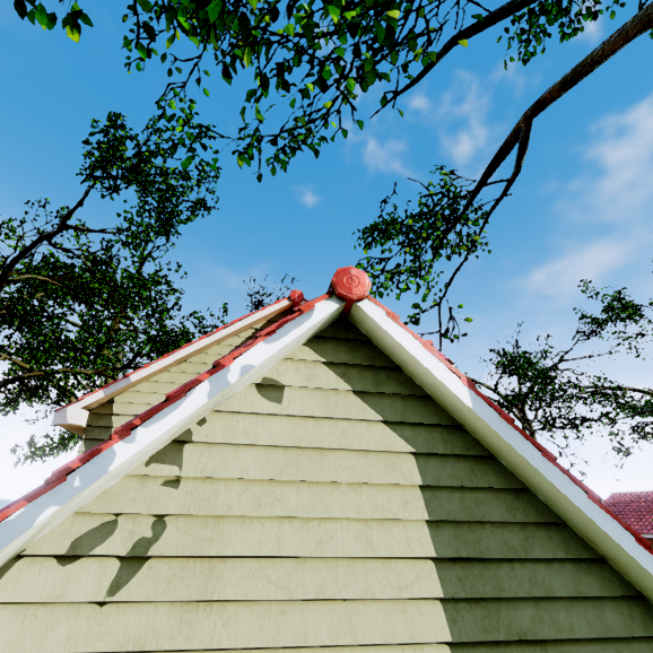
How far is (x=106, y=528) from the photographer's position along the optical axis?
2.38 m

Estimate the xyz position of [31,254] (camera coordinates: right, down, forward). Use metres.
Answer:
(-19.23, -4.59, 23.34)

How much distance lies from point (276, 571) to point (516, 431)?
213 cm

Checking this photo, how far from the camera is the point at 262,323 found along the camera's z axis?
880 centimetres

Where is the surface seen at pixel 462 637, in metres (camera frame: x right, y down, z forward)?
(0.94, 2.17, 2.46)

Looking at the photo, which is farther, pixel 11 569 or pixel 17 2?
pixel 17 2

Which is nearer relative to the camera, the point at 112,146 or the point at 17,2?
the point at 17,2

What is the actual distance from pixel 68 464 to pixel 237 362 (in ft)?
4.24

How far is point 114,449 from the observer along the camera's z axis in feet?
7.69

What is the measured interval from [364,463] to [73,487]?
2007 millimetres

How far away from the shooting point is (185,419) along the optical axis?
2.57m

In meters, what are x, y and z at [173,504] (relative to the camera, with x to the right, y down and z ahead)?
(-1.09, 1.27, 2.51)

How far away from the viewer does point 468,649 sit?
245 centimetres

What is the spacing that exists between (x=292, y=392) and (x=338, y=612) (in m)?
1.58

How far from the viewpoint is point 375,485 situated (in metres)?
2.84

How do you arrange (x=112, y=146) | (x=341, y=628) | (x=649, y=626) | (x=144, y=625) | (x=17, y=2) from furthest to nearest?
(x=112, y=146), (x=17, y=2), (x=649, y=626), (x=341, y=628), (x=144, y=625)

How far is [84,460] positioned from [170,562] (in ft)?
2.91

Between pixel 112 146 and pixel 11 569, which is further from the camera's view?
pixel 112 146

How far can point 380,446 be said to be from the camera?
2968 millimetres

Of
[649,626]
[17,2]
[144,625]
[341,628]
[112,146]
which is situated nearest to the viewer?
[144,625]

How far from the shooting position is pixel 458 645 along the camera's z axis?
245 centimetres

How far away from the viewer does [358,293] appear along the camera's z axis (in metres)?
3.20

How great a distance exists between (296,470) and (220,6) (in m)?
5.17
